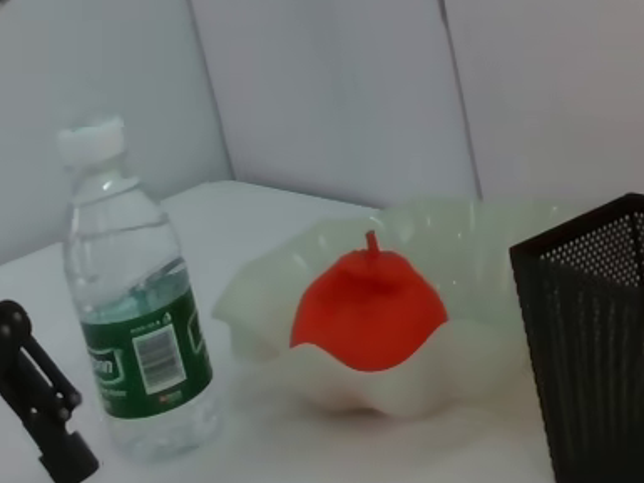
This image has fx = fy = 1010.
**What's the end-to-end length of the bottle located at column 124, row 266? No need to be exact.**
I'd say 178 millimetres.

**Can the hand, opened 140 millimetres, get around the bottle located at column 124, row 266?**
Yes.

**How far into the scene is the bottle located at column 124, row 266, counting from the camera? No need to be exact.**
The depth is 514 millimetres.

